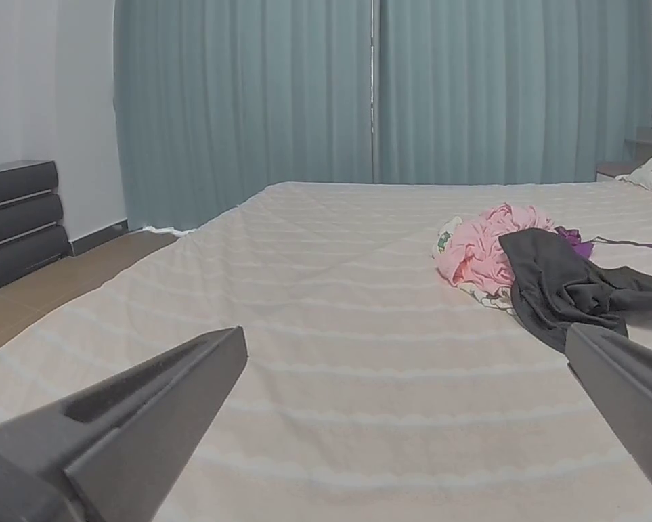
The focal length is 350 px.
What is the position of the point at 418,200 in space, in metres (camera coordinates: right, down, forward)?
(0.335, -0.215, 1.239)

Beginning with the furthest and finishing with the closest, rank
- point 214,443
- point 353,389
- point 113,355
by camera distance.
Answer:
point 113,355 > point 353,389 > point 214,443

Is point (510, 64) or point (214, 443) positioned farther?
point (510, 64)

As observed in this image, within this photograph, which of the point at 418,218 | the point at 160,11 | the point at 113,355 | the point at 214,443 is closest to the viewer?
the point at 214,443

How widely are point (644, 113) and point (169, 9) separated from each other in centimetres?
289.1

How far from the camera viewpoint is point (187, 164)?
6.762 ft

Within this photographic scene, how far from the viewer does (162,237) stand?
7.403 ft

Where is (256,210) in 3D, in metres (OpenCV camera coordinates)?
(-0.233, -0.160, 1.184)

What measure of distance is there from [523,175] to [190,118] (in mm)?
1931

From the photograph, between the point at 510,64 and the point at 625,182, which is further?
the point at 510,64

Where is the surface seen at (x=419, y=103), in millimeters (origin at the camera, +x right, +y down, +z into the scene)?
(462, -789, 1613)

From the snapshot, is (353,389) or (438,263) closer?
(353,389)

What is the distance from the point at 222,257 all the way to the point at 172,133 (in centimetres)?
155.8

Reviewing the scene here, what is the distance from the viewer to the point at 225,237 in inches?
37.42

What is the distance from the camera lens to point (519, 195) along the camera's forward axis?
1194mm

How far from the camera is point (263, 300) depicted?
0.638m

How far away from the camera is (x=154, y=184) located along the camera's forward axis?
2180 millimetres

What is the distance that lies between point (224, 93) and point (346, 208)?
3.928 ft

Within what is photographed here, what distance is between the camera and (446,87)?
1544 mm

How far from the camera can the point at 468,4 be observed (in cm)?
133.6

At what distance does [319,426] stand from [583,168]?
1.942 metres

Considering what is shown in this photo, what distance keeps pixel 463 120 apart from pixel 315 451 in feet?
5.535

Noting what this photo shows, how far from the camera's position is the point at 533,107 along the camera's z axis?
1.478 meters
